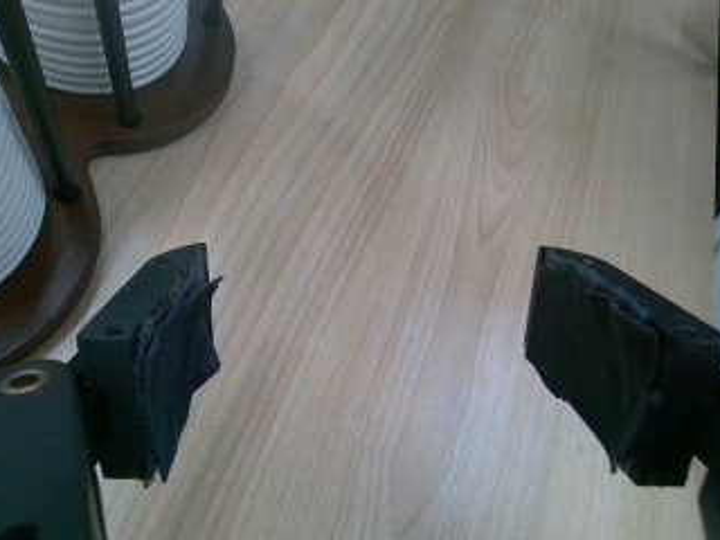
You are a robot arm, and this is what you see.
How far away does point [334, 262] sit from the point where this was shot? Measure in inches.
~7.7 in

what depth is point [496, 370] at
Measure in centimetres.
~20.3 cm

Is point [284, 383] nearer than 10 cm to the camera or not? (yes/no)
no

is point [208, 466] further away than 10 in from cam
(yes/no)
no

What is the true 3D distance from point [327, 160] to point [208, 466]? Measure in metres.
~0.131 m

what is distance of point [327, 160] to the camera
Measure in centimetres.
~21.4 cm

